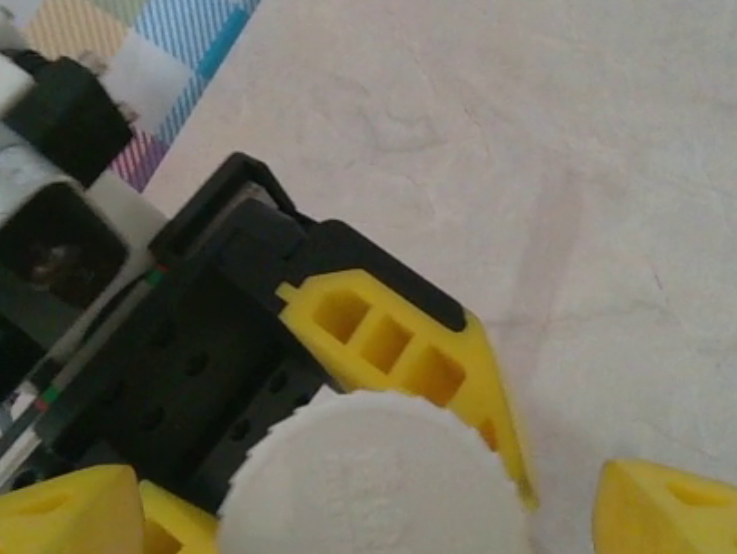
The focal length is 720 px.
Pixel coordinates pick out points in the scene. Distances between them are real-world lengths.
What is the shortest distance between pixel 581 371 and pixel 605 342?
2.0cm

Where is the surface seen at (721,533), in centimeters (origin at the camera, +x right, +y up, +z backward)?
(3.5, -2.5, -7.2)

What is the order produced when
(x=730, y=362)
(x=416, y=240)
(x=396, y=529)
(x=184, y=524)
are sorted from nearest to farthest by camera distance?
(x=396, y=529), (x=184, y=524), (x=730, y=362), (x=416, y=240)

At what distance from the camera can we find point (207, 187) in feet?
0.565

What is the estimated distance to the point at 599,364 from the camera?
0.393 metres

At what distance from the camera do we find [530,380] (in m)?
0.414

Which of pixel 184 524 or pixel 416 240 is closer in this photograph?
pixel 184 524

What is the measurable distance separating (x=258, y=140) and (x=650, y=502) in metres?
0.601

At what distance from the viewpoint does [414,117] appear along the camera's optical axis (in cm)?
53.5

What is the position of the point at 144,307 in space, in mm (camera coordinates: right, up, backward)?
(-50, -7, -157)

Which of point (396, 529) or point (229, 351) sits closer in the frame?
point (396, 529)

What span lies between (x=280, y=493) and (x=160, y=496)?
0.175 feet

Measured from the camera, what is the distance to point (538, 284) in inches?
16.92

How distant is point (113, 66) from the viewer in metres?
0.728

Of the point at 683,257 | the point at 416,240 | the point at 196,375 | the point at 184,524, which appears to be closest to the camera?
the point at 184,524

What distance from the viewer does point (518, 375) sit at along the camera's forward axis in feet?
1.379

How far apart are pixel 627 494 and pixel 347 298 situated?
3.03 inches

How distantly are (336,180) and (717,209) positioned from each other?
11.18 inches

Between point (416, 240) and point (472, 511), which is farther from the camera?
point (416, 240)

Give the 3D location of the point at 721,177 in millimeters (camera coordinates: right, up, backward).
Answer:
(190, 54, -383)

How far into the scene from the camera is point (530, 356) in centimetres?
41.9

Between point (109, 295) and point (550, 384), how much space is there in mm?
298

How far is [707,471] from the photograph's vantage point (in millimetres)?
346
